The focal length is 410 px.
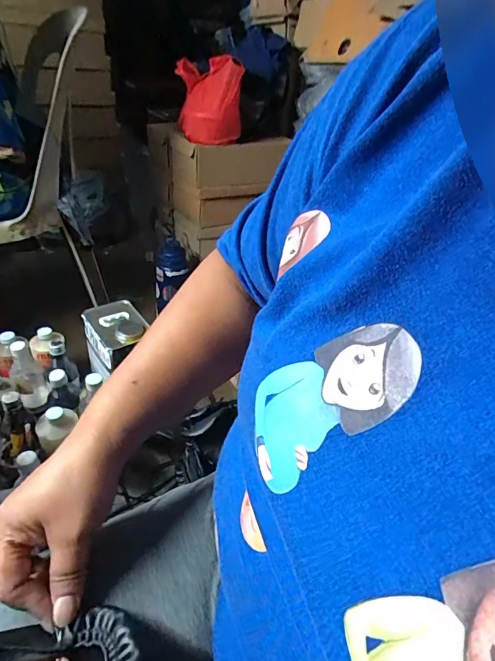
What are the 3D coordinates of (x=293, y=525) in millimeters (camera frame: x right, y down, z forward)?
(19, 80, 171)

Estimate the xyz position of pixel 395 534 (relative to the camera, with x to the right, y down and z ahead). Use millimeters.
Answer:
(51, 70, 142)

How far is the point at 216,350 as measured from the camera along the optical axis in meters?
0.34

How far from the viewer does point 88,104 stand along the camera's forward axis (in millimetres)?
1579

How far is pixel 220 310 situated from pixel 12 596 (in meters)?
0.23

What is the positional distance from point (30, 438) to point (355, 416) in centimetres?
71.3

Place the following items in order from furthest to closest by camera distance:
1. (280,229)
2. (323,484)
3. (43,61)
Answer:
(43,61)
(280,229)
(323,484)

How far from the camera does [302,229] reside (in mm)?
226

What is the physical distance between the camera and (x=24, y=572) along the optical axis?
263 millimetres

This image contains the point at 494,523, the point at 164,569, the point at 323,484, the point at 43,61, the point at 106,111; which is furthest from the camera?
the point at 106,111

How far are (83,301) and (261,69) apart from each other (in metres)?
0.86

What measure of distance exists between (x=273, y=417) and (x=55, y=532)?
0.588ft

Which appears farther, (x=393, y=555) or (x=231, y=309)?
(x=231, y=309)

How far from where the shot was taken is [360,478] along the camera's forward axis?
157 millimetres

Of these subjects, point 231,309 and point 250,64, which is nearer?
point 231,309

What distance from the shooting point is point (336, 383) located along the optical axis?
17.7 centimetres

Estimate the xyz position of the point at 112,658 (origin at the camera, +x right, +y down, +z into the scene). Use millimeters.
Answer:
(-81, 196, 248)

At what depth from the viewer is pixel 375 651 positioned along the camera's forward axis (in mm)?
132

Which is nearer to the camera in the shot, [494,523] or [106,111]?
[494,523]

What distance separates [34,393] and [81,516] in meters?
0.74

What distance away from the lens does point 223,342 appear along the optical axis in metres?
0.34

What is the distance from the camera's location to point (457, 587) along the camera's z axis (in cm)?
12.5

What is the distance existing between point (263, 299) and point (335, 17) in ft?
3.08
